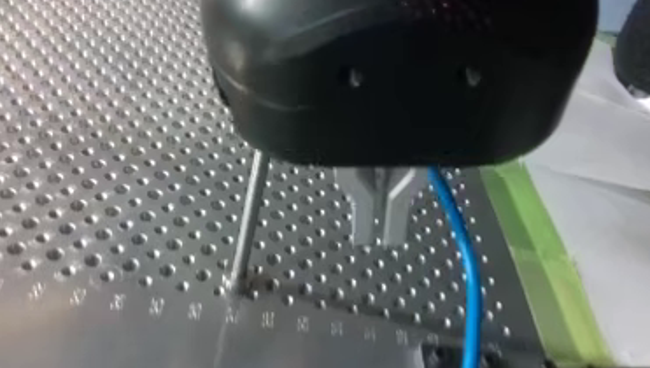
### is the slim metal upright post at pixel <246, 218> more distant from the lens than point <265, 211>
No.

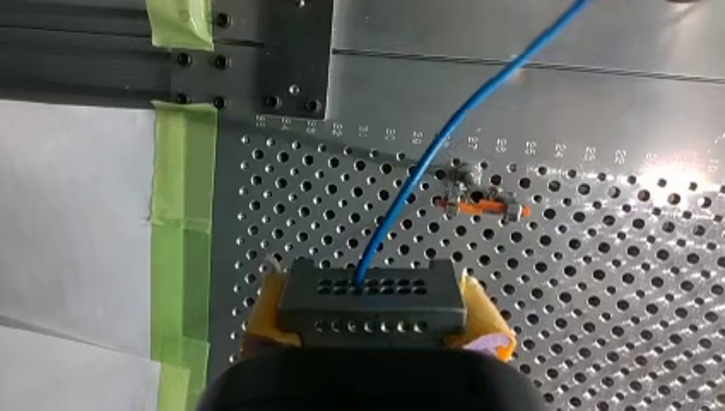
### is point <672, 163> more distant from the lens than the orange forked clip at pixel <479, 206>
Yes.

